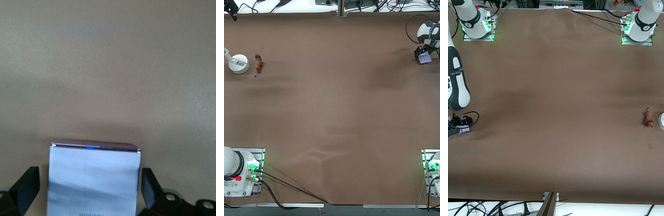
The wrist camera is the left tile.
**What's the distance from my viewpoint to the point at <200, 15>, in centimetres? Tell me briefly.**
The distance between the lens and the point at <200, 15> is 15 cm.

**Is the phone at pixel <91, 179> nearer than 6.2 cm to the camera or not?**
No

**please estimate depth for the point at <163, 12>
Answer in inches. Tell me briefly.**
The camera is separated from the point at <163, 12> by 6 in.

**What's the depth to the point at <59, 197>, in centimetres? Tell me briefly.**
The point at <59, 197> has a depth from the camera of 14 cm.

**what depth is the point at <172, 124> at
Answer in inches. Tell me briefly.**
The distance from the camera to the point at <172, 124> is 6 in.

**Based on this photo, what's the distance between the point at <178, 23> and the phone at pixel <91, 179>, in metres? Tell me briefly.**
The estimated distance from the phone at pixel <91, 179> to the point at <178, 23> is 0.15 m.

